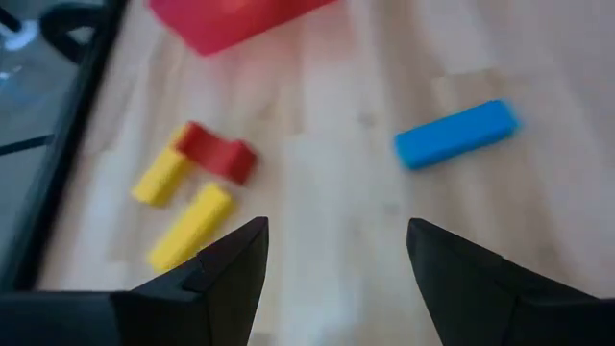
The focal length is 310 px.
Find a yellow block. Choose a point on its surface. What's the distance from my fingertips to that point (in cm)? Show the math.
Where the fingertips would meet: at (339, 230), depth ≈ 11.0 cm
Yellow block: at (209, 210), depth ≈ 23.7 cm
Ahead = object depth - fingertip depth = 23.7 - 11.0 = 12.7 cm
Right of the fingertips ≈ -8.7 cm
Down from the fingertips ≈ 0.7 cm
Distance = sqrt(ahead^2 + right^2 + down^2) = sqrt(12.7^2 + (-8.7)^2 + 0.7^2) = 15.4 cm
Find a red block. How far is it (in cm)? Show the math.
Position in the image: (225, 158)
Edges: (183, 138), (254, 168)
Apparent size = sqrt((254 - 183)^2 + (168 - 138)^2) = 77 px
Actual size ≈ 6.4 cm
Distance from the camera = focal length * actual size / apparent size = 310 * 6.4 / 77 = 25.8 cm
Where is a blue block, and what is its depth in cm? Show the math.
Position in the image: (475, 128)
Edges: (398, 155), (512, 115)
Apparent size = sqrt((512 - 398)^2 + (155 - 115)^2) = 121 px
Actual size ≈ 7.8 cm
Distance from the camera = focal length * actual size / apparent size = 310 * 7.8 / 121 = 20.0 cm
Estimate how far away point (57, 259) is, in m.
0.277
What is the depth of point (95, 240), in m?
0.274
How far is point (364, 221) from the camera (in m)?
0.216
